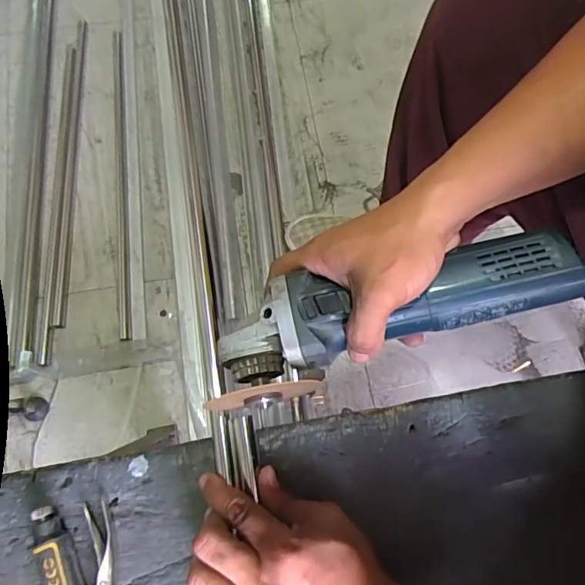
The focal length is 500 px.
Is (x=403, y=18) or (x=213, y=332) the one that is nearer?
(x=213, y=332)

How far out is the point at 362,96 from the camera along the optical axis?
3.300ft

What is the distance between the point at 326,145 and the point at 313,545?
78.2 cm

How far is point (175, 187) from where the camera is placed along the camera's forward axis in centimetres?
93.8

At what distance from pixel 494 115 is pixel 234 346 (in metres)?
0.244

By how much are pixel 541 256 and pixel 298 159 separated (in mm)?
667

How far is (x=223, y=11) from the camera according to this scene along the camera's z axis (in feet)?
3.494

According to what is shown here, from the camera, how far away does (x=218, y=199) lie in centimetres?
91.9

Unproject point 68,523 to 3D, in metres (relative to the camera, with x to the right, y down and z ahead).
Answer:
(-0.179, 0.184, 0.399)

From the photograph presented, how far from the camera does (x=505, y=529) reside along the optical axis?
0.406 metres

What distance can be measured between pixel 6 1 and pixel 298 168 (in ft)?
2.330

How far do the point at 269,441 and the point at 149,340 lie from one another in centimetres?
46.3

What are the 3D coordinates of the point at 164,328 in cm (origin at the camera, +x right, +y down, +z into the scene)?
(-21.7, 6.1, 84.4)

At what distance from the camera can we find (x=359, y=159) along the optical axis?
3.173 feet

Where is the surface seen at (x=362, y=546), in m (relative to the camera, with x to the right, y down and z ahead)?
(0.051, 0.186, 0.364)

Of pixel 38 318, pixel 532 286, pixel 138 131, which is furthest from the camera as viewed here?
pixel 138 131

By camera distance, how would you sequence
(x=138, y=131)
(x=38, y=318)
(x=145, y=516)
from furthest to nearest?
(x=138, y=131) → (x=38, y=318) → (x=145, y=516)

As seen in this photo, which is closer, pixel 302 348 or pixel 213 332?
pixel 302 348

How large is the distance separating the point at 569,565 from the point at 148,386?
2.060ft

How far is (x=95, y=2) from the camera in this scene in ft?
3.429

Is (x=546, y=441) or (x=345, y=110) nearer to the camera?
(x=546, y=441)

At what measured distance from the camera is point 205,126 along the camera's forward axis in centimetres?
97.8

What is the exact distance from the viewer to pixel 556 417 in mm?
432
